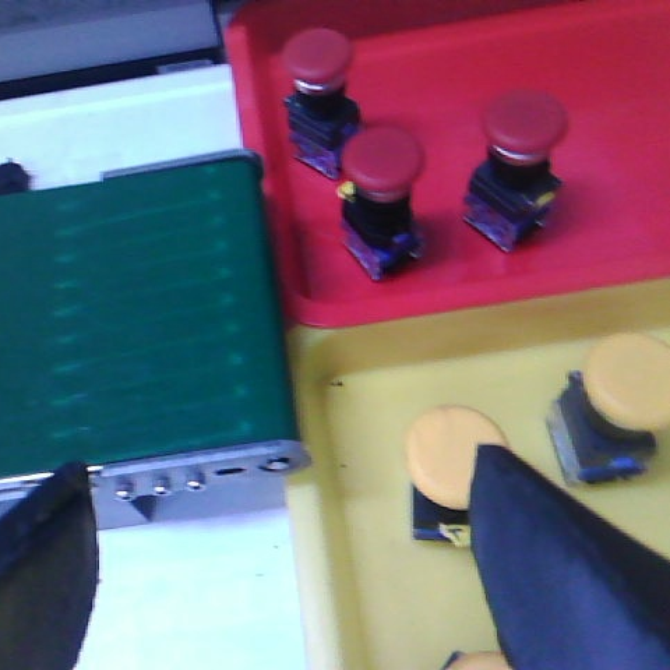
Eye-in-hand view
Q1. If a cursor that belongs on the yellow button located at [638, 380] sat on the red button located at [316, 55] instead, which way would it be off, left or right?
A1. left

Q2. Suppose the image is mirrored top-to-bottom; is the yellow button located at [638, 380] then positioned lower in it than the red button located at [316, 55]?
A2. no

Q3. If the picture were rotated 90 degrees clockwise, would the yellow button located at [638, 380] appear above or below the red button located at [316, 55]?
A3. below

